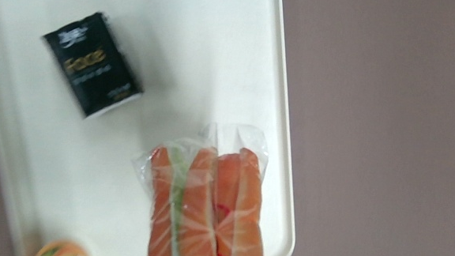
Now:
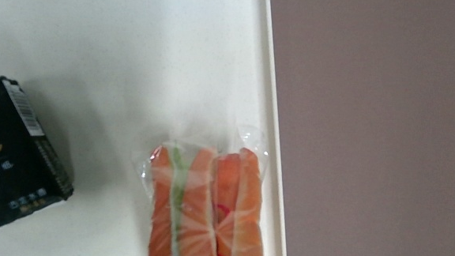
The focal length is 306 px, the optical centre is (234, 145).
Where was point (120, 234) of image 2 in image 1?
[173, 126]
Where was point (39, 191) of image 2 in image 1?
[125, 86]
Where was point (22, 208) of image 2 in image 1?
[114, 98]
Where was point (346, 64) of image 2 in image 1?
[342, 3]
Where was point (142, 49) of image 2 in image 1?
out of view
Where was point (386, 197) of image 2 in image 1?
[375, 112]
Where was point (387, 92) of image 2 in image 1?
[378, 27]
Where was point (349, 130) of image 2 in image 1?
[344, 57]
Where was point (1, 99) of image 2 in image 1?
[102, 27]
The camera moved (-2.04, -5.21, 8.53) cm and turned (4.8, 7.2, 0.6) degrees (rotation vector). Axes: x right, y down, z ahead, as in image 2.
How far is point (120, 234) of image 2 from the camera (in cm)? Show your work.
Match in image 1: (173, 126)
Lens distortion: small
Without the rotation = (173, 126) rotated by (-4.8, -7.2, -0.6) degrees = (132, 152)
Disparity in y = 152 − 234 = -82 px
Pixels from centre = 152 − 145 = 7 px
Depth = (focal length × move down − pixels from centre × move ahead) ÷ disparity = (306 × (-5.21) − 7 × 8.53) ÷ (-82) = (-1594.26 − 59.71) ÷ (-82) = -1653.97 ÷ (-82) = 20.2 cm
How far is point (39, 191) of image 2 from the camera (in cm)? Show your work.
Match in image 1: (125, 86)
Lens distortion: small
Without the rotation = (125, 86) rotated by (-4.8, -7.2, -0.6) degrees = (81, 111)
Disparity in y = 111 − 191 = -80 px
Pixels from centre = 111 − 145 = -34 px
Depth = (focal length × move down − pixels from centre × move ahead) ÷ disparity = (306 × (-5.21) − (-34) × 8.53) ÷ (-80) = (-1594.26 − (-290.02)) ÷ (-80) = -1304.24 ÷ (-80) = 16.3 cm
